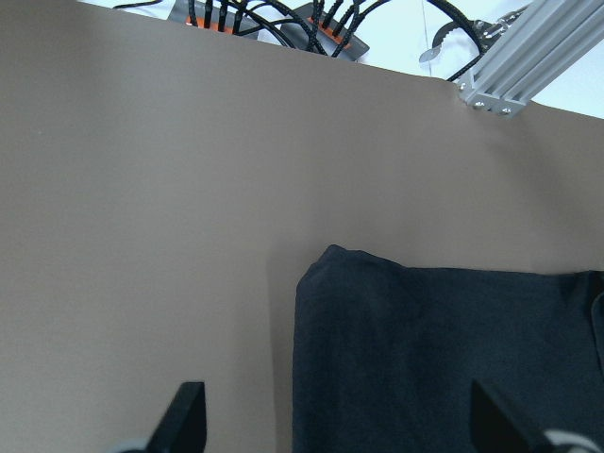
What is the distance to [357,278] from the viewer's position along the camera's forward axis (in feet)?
1.168

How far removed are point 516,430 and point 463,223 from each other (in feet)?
1.081

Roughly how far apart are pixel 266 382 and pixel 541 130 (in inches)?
16.83

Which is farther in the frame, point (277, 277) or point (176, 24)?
point (176, 24)

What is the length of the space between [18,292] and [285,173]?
220 mm

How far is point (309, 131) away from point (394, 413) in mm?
255

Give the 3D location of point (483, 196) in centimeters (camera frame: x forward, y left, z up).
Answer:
(44.5, -18.3, 3.2)

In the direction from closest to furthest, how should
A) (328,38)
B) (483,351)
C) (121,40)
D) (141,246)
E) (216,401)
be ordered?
1. (216,401)
2. (141,246)
3. (483,351)
4. (121,40)
5. (328,38)

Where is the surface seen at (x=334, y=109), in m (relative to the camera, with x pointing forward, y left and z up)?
(0.438, -0.032, 0.119)

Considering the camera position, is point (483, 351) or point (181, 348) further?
point (483, 351)

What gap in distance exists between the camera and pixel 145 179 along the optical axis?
0.351m

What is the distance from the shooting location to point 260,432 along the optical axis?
293 mm

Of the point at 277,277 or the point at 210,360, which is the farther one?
the point at 277,277

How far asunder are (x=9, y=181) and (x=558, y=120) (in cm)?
56.9

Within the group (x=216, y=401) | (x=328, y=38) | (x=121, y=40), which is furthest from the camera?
(x=328, y=38)

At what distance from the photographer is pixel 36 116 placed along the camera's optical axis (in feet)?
1.139

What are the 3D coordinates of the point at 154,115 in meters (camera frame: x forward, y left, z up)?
(0.377, 0.127, 0.097)

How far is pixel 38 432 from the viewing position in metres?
0.260

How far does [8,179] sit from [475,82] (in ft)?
1.463

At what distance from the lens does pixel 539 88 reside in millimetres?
460

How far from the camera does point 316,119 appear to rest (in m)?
0.426

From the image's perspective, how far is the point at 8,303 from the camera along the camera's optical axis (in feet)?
0.940

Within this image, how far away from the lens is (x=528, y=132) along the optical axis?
1.653 feet
